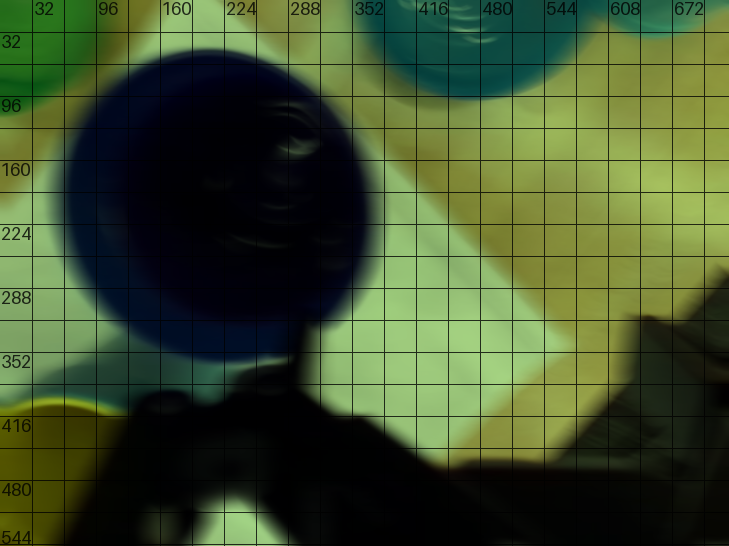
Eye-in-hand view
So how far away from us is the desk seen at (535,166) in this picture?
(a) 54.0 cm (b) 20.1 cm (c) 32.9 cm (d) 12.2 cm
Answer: (c)
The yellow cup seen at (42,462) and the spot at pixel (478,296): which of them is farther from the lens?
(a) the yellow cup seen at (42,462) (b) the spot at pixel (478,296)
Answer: (b)
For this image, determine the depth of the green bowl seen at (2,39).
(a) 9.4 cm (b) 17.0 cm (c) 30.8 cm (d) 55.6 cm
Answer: (c)
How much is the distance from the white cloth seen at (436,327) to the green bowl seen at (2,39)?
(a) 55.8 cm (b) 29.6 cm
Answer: (b)
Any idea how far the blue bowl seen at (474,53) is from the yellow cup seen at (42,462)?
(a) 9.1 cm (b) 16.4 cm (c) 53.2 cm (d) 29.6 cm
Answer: (d)
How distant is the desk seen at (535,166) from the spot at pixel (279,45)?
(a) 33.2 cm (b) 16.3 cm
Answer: (b)
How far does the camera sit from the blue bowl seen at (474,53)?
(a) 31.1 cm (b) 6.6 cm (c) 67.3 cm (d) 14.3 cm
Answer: (a)
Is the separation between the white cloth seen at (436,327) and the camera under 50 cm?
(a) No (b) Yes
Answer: (b)
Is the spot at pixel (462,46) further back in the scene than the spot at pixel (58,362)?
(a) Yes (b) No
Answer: (b)
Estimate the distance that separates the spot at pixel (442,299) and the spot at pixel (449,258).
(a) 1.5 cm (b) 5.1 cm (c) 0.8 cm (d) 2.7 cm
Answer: (d)
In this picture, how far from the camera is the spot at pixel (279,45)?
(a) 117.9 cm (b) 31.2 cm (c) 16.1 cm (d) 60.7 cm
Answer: (b)
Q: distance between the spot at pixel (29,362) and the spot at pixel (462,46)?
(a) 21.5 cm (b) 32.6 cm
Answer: (b)
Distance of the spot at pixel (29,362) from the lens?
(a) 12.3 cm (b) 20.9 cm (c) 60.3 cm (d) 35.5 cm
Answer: (d)
